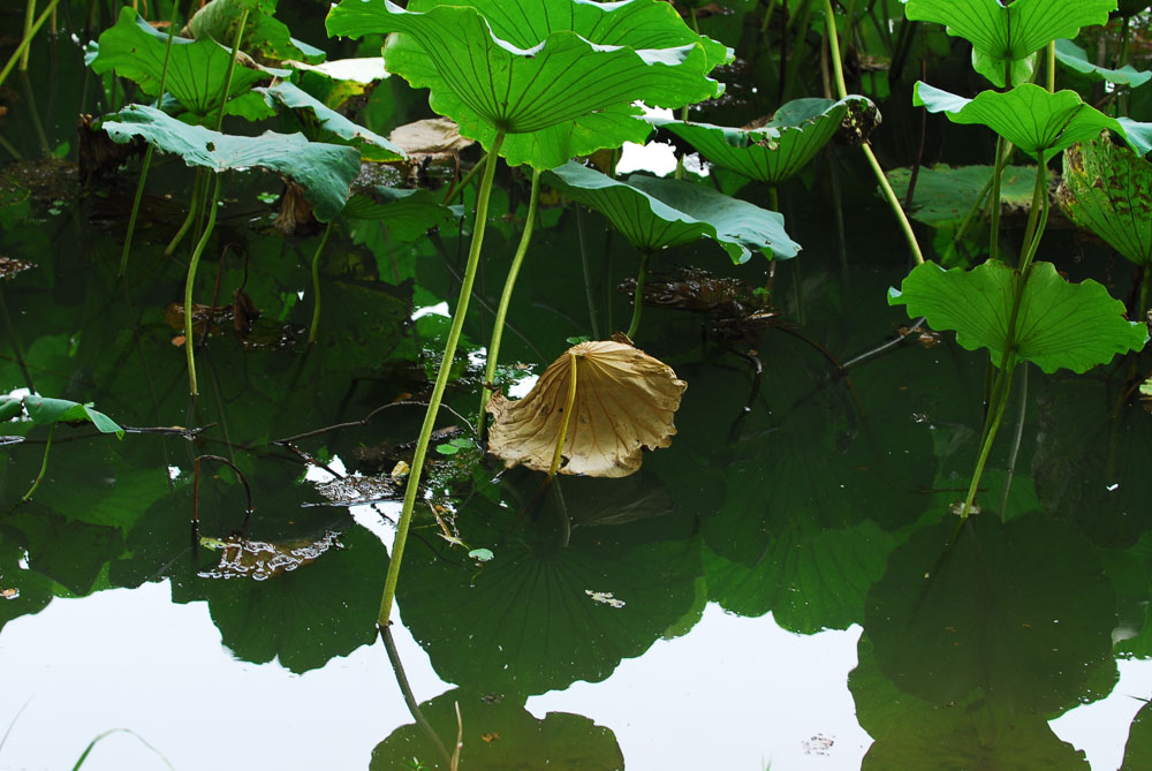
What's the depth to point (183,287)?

9.9 ft.

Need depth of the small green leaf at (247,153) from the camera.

7.9 ft.

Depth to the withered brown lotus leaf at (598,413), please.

7.8 ft.

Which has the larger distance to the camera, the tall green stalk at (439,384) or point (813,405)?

Point (813,405).

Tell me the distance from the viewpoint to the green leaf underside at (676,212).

8.1 ft.

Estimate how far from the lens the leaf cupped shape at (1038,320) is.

7.2 ft.

